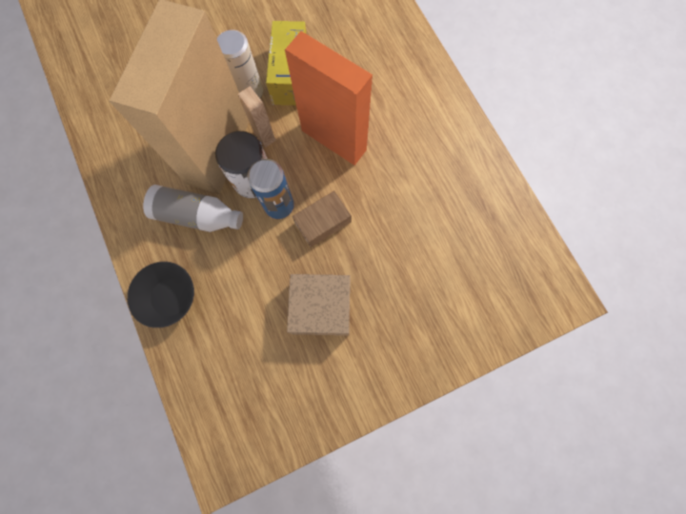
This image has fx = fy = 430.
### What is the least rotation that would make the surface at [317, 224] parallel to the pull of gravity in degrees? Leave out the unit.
90

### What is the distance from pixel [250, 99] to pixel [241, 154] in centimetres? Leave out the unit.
9.1

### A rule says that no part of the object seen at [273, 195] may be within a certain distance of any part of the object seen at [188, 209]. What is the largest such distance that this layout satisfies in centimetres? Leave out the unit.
3.5

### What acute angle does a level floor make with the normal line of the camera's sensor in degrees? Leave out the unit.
77

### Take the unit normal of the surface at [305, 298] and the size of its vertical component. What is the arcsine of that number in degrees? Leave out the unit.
90

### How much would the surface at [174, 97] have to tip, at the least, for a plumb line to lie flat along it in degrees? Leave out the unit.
0

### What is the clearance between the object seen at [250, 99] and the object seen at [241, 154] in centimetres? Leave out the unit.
2.8

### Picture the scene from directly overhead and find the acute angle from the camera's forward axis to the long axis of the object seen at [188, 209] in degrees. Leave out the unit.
73

